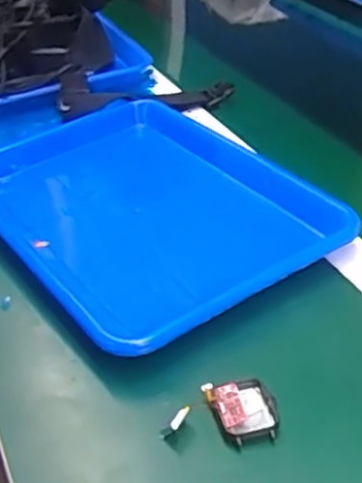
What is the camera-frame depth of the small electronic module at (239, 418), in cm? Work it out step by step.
Edges: (201, 386), (275, 439)
Actual size across the view ≈ 6.0 cm
Apparent size = √((275 - 201)² + (439 - 386)²) = 91 px
Focal length ≈ 670 px
Distance = focal length · actual size / apparent size = 670 · 6.0 / 91 = 44.2 cm
